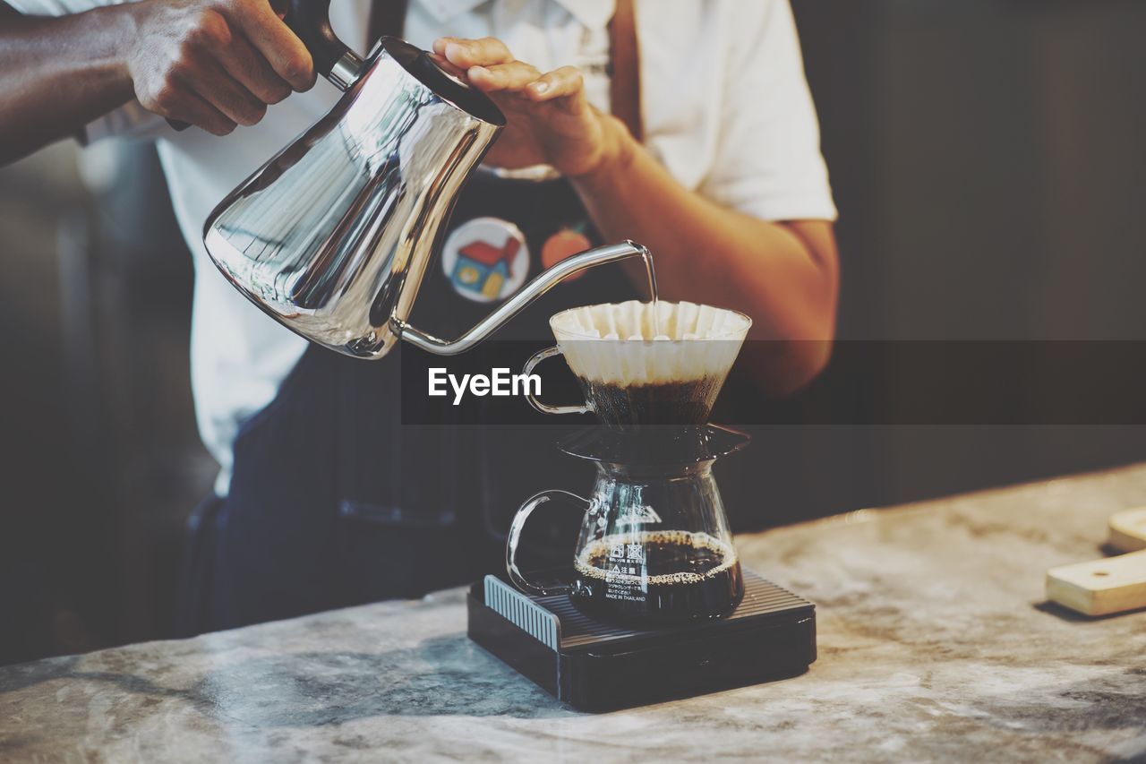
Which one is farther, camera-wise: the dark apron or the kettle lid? The dark apron.
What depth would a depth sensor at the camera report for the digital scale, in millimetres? 996 mm.
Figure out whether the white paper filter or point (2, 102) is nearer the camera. The white paper filter.
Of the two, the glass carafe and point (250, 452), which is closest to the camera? The glass carafe.
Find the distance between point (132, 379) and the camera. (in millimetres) 1784 mm.
